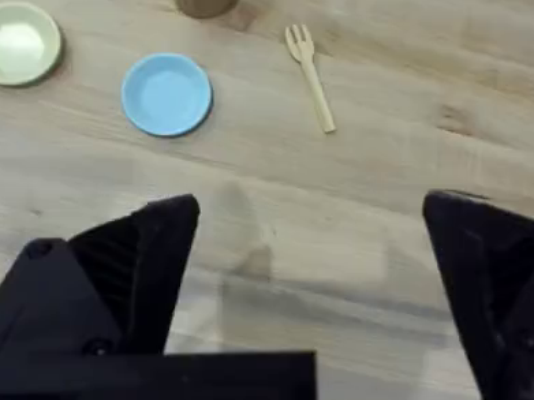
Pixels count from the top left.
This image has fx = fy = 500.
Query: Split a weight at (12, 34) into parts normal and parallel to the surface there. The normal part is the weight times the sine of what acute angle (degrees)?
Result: 88 deg
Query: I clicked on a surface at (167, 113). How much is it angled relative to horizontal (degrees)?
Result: 3 deg
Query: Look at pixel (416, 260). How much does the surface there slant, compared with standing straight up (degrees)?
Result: 90 deg
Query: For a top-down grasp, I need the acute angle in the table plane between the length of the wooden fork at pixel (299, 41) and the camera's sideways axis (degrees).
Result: 73 deg
